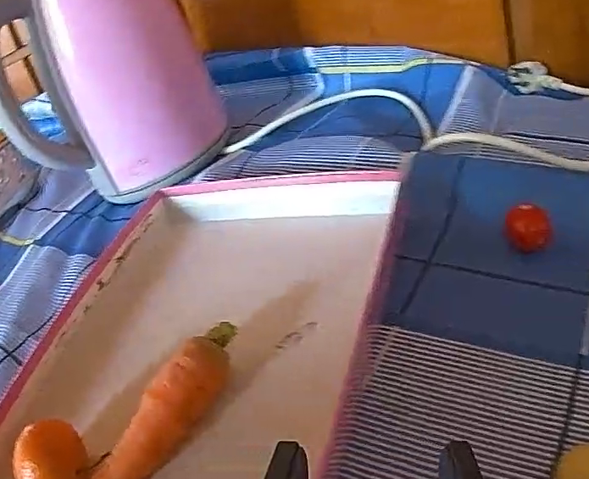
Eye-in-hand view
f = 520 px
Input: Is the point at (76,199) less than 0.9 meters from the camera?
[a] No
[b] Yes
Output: b
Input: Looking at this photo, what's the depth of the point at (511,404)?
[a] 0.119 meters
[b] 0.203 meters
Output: b
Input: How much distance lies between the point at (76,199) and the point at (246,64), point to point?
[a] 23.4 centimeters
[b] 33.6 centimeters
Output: a
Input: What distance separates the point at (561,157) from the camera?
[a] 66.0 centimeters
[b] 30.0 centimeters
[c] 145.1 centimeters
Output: b
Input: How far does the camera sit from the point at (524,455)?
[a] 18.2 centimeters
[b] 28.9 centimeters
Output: a
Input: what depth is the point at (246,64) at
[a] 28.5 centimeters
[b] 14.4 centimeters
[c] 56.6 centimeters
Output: c
